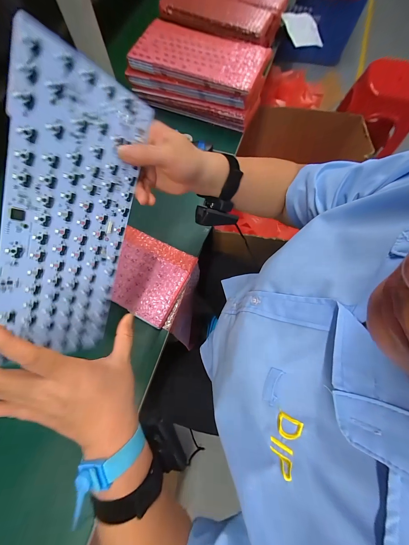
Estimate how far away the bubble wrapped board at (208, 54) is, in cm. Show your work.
Edges: (136, 42), (261, 75)
Actual span: about 31.2 cm
Span in the image = sqrt((261 - 136)^2 + (75 - 42)^2) = 129 px
Focal length: about 220 px
Depth = focal length * actual span / span in the image = 220 * 31.2 / 129 = 53.2 cm
